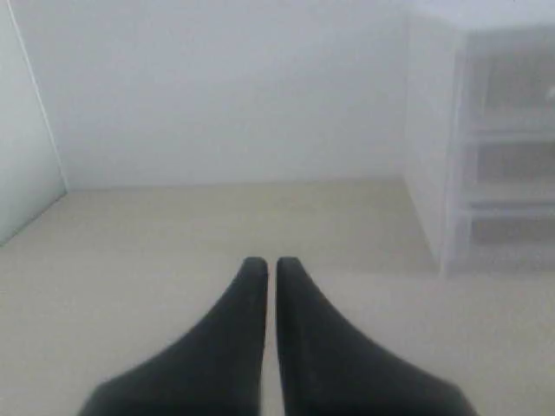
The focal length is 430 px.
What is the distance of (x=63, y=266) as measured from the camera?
0.536 meters

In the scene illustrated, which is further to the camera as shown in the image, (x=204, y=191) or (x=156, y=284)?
(x=204, y=191)

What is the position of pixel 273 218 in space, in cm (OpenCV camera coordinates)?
(-0.3, 4.2, 59.8)

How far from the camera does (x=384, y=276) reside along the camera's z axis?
0.457 metres

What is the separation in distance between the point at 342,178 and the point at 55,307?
1.448ft

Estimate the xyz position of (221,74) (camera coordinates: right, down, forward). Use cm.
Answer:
(-8.2, -17.2, 64.5)

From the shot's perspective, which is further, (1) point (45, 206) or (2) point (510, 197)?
(1) point (45, 206)

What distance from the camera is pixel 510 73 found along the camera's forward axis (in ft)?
1.246

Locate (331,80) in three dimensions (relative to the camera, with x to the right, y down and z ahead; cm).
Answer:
(8.2, -16.0, 62.7)

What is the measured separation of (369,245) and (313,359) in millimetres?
463

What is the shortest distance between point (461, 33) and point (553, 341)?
271mm

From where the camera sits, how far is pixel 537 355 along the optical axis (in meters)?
0.348

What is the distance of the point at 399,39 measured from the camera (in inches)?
23.28

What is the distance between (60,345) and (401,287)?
1.108 ft

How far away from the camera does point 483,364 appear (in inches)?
13.62

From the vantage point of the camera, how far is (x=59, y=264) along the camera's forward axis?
0.541 metres

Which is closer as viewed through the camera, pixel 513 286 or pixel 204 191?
pixel 513 286

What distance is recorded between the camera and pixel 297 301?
8.9 centimetres

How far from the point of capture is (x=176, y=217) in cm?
63.2

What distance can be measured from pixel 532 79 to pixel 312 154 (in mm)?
350

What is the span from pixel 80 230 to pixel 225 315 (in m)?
0.604
